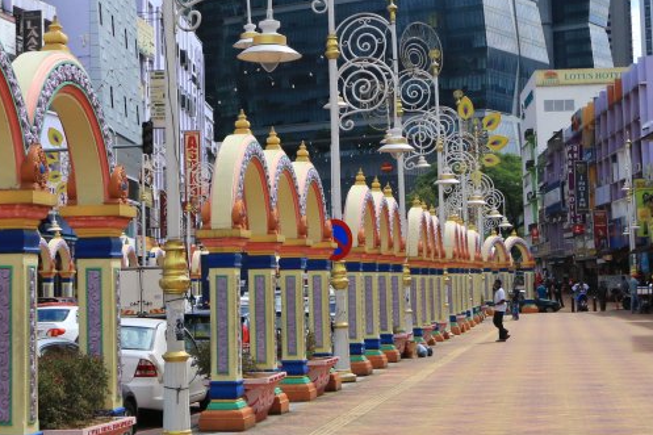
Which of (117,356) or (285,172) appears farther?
(285,172)

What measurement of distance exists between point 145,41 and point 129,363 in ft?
185

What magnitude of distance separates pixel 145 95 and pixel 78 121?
64.0 metres

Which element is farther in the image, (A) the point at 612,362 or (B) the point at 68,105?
(A) the point at 612,362

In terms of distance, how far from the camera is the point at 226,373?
17.4m

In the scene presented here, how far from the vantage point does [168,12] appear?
1520 cm

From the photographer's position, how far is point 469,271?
6292 centimetres

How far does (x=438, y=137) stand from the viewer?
138 feet

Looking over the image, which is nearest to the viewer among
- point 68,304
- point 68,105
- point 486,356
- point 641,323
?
point 68,105

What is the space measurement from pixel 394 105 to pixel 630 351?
7846mm

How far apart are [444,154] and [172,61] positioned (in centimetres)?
3617

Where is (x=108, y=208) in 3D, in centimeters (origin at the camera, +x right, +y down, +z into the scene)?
(-211, -9, 1296)

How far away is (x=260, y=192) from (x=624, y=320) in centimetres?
3829

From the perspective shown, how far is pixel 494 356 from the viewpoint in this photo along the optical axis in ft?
109

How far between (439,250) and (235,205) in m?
27.5

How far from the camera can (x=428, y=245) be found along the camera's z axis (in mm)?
42582

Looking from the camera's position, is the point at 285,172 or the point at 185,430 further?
the point at 285,172

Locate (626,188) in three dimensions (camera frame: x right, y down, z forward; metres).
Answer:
(16.47, -1.64, 76.52)

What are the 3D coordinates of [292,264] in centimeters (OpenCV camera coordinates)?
(-53, 72, 2084)

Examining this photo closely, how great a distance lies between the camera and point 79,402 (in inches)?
472

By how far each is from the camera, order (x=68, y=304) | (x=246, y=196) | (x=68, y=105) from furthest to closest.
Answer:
1. (x=68, y=304)
2. (x=246, y=196)
3. (x=68, y=105)

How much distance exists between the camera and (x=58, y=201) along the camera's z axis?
12094mm

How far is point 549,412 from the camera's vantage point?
18.5 m
